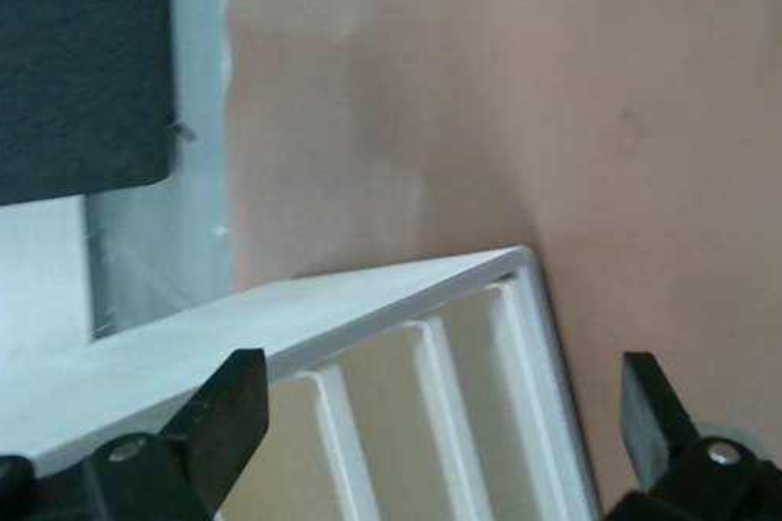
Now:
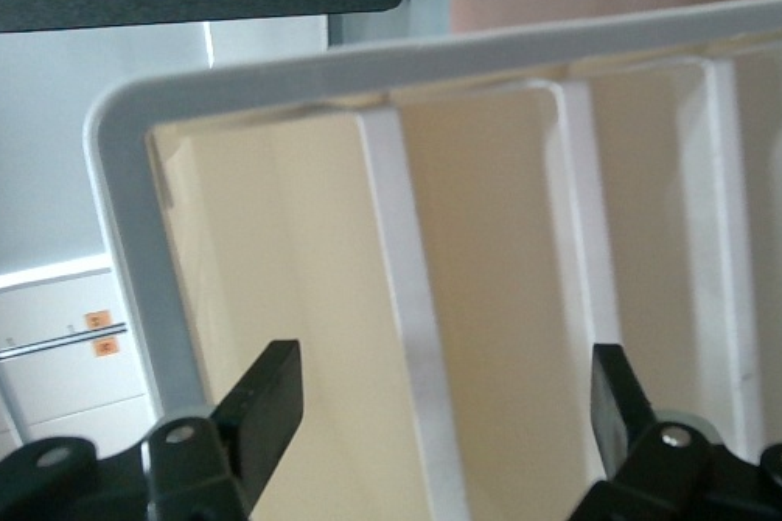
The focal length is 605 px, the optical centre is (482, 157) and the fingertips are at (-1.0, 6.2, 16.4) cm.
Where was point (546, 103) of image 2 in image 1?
[310, 387]
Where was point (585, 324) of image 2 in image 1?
out of view
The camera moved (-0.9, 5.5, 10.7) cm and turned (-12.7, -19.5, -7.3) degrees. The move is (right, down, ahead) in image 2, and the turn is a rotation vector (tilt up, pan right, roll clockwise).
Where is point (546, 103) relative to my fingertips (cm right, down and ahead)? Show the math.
In image 1: (310, 387)
Lens distortion: small
Corrected for the turn = (310, 387) rotated by (12.7, 19.5, 7.3) degrees = (507, 228)
Shift in y = 228 − 103 = 125 px
Pixels from centre = 228 − 157 = 71 px
Depth = (focal length × move down − pixels from centre × move ahead) ÷ shift = (605 × 5.5 − 71 × 10.7) ÷ 125 = (3327.5 − 759.7) ÷ 125 = 2567.8 ÷ 125 = 20.5 cm
Right of the camera = (x − centre x) × depth ÷ focal length = (546 − 482) × 20.5 ÷ 605 = 2.2 cm
Down from the camera = (y − centre y) × depth ÷ focal length = (103 − 157) × 20.5 ÷ 605 = -1.8 cm
Offset = (right, down, depth) − fingertips = (2.2, -1.8, 20.5) − (-1.0, 6.2, 16.4) = (3.2, -8.0, 4.1) cm
Between the fingers? no
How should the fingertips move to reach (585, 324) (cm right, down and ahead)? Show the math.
In image 1: out of view, so can't triangulate
Depth ≈ 21.6 cm
Right of the camera = (x − centre x) × depth ÷ focal length = (585 − 482) × 21.6 ÷ 605 = 3.7 cm
Down from the camera = (y − centre y) × depth ÷ focal length = (324 − 157) × 21.6 ÷ 605 = 6.0 cm
Offset = (right, down, depth) − fingertips = (3.7, 6.0, 21.6) − (-1.0, 6.2, 16.4) = (4.7, -0.2, 5.2) cm
Between the fingers? no
